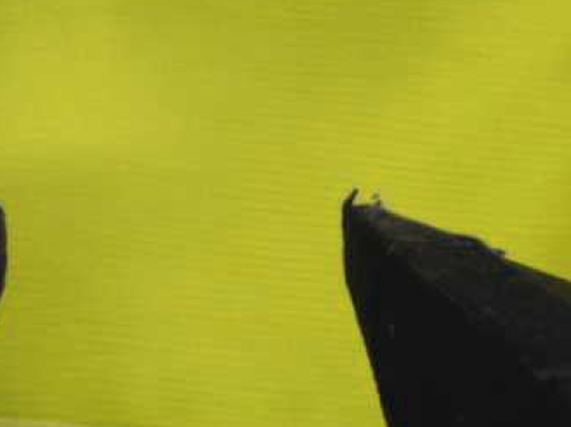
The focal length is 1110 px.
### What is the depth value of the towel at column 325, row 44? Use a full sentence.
From the viewpoint of this photo, the towel at column 325, row 44 is 23.5 cm away.

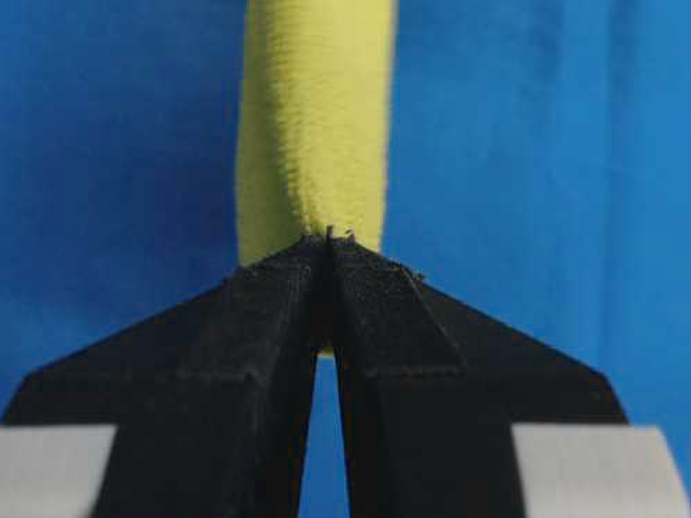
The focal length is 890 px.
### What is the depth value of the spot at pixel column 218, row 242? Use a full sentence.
From the viewpoint of this photo, the spot at pixel column 218, row 242 is 31.3 cm away.

